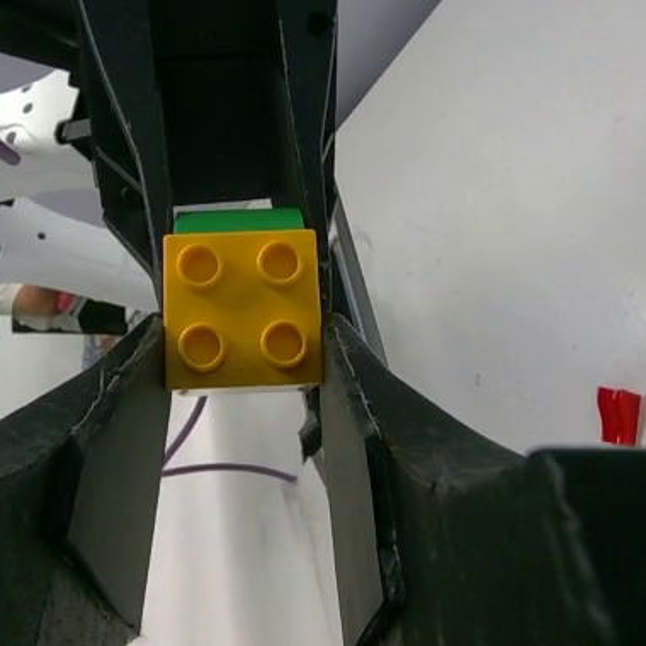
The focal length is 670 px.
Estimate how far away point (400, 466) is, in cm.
6.6
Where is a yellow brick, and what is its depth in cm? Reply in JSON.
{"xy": [240, 296], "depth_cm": 13.2}
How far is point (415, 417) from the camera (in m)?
0.09
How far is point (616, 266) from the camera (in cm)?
43.6
